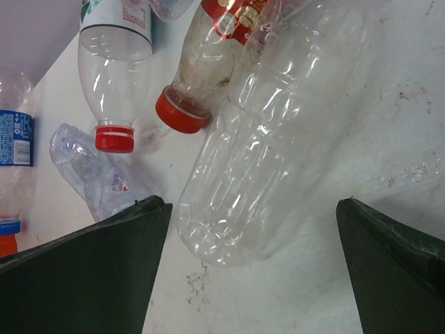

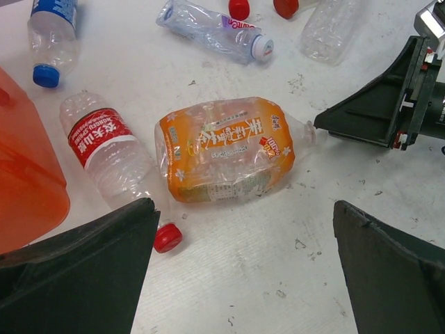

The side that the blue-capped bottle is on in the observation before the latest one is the left.
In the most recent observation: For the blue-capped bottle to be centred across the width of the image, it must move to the right.
